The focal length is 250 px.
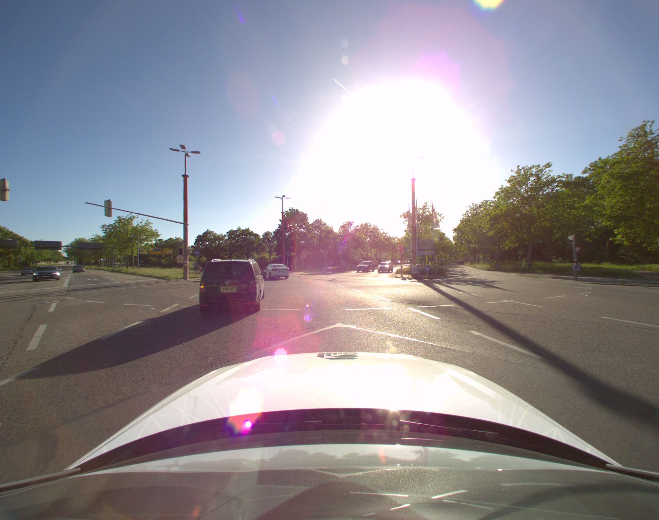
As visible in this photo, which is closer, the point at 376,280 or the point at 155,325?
the point at 155,325

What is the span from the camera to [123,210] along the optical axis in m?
18.7

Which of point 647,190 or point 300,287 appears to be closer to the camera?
point 300,287

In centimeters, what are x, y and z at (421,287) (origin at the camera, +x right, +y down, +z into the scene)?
(506, 148, 1342)

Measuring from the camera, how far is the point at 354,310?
718cm

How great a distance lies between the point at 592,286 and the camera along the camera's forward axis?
13271mm

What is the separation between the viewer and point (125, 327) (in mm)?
5940

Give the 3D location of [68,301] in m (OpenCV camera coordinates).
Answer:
(-11.20, 1.74, 10.90)

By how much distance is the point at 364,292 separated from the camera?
11.1 meters

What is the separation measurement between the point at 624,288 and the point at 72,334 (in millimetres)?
21141

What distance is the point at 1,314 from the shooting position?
8372mm

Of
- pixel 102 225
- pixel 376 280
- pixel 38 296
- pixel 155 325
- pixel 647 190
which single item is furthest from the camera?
pixel 102 225

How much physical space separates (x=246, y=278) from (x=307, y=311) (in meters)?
1.95

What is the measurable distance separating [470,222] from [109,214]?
63918mm

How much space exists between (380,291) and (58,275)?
36.7 m

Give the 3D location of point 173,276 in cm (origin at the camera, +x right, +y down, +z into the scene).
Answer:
(-1520, 163, 2454)

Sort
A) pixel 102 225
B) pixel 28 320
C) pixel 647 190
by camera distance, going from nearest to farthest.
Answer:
pixel 28 320
pixel 647 190
pixel 102 225

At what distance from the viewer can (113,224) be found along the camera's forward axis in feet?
155

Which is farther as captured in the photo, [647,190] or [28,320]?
[647,190]

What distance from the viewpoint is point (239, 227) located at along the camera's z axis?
2670 inches

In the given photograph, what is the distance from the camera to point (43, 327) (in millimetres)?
6224

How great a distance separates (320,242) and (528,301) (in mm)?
63851

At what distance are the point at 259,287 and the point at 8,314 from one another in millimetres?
8447
